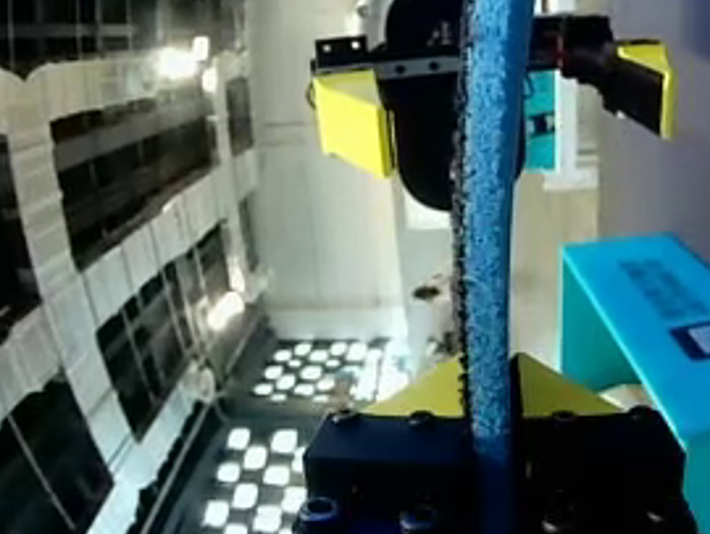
Seen from the camera, the spot at 101,395 lies at a depth of 5.64 m.
As the crow flies, the dark label at 706,345 to the spot at 235,503 is 7.39 m.
The depth of the dark label at 706,345 is 0.38 m.
The difference in camera distance, the spot at 251,503 minus the spot at 553,409, is 6.74 m.
Seen from the camera, the spot at 235,503 lies at a depth of 6.81 m.
The estimated depth of the spot at 53,172 from the camera is 5.11 m.
